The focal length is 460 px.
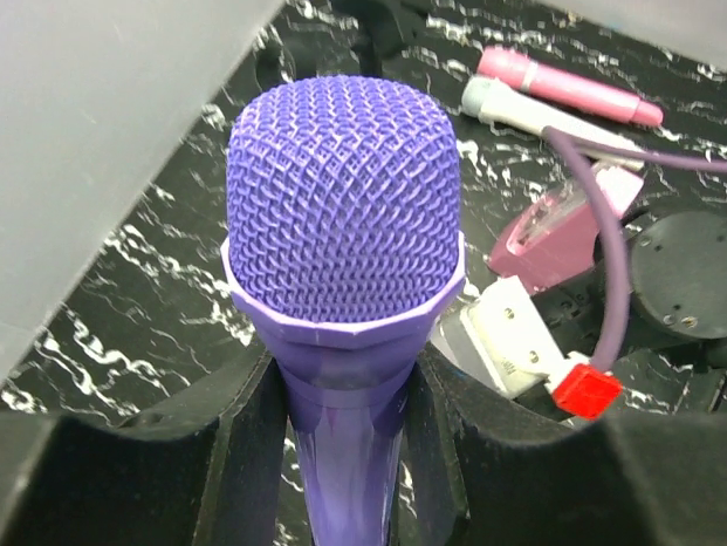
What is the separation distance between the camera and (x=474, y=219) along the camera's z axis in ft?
1.90

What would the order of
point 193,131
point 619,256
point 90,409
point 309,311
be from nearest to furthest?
point 309,311 < point 619,256 < point 90,409 < point 193,131

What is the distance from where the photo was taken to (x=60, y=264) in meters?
0.56

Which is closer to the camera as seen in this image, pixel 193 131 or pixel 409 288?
pixel 409 288

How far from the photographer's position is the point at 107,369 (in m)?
0.56

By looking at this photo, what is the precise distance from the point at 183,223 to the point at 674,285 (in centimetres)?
56.1

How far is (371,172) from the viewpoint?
0.254 feet

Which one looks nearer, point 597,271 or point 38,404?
point 597,271

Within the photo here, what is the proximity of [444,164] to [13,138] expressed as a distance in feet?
1.72

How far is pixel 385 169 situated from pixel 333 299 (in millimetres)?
25

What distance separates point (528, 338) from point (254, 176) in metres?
0.14

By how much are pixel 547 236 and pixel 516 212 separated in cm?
14.5

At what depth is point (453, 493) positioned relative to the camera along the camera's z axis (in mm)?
69

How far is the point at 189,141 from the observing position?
642 millimetres

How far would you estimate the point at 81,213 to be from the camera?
55.6cm

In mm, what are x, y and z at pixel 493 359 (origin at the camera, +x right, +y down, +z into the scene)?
(52, 35, 186)

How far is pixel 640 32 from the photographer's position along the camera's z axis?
2.081 ft

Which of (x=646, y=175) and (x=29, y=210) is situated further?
(x=646, y=175)

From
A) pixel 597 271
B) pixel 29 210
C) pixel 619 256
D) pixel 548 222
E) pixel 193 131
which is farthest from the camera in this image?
pixel 193 131

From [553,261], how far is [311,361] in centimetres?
42.5

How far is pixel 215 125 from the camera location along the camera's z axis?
645 millimetres

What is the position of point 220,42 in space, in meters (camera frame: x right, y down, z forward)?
(-0.197, -0.317, 0.627)

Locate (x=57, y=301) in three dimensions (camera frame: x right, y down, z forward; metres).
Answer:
(-0.402, 0.038, 0.587)
